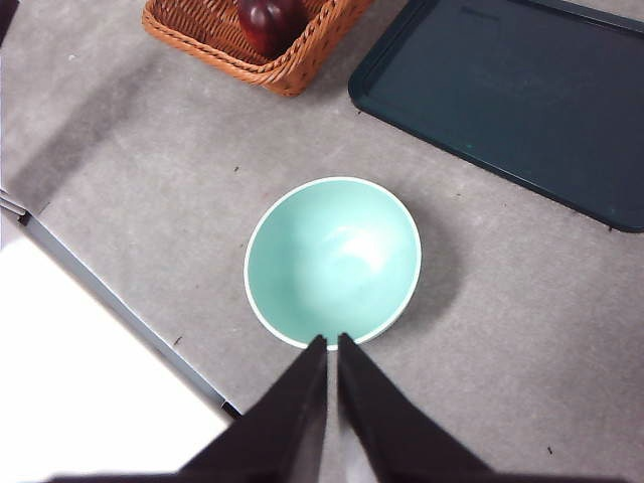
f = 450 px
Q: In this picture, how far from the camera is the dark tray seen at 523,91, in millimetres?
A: 361 millimetres
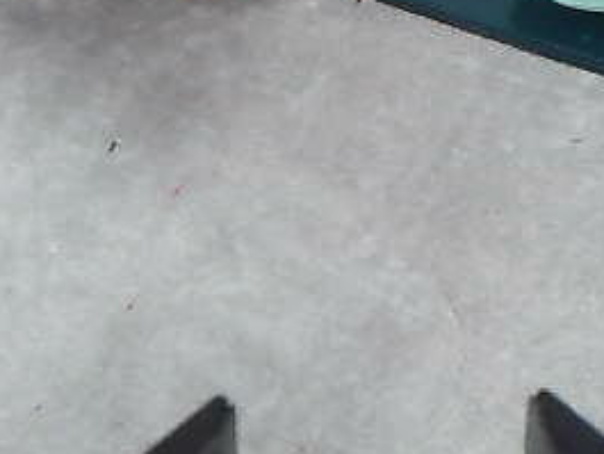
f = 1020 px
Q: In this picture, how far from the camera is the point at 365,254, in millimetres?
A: 373 millimetres
